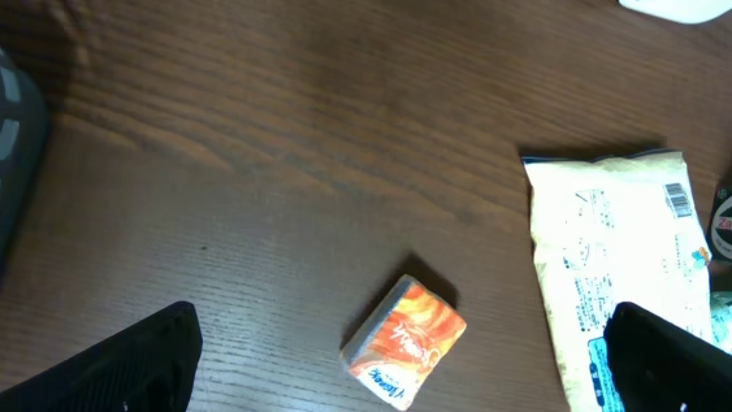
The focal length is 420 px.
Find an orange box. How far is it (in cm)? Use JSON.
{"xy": [410, 333], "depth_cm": 27.5}
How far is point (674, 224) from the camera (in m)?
0.292
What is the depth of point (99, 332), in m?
0.268
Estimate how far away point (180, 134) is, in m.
0.278
